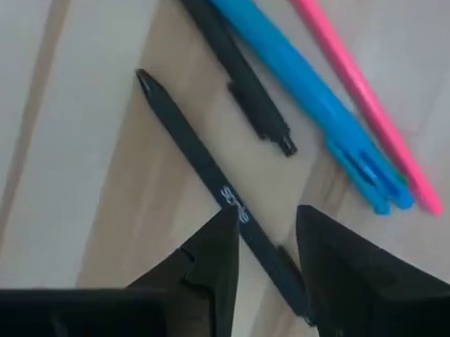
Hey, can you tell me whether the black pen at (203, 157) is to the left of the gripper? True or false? True
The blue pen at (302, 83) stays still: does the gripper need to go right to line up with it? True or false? True
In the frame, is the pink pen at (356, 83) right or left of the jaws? Right
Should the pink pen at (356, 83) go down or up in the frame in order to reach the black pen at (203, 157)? Down
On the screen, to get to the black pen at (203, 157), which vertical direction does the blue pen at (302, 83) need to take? Down
